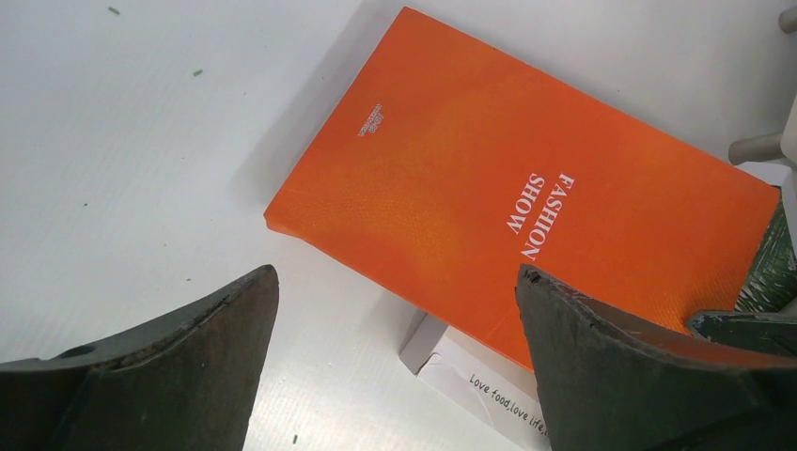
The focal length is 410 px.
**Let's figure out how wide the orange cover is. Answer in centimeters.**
17 cm.

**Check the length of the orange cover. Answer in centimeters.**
26 cm.

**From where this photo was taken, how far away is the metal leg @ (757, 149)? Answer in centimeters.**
37 cm.

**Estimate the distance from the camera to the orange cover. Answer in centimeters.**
25 cm.

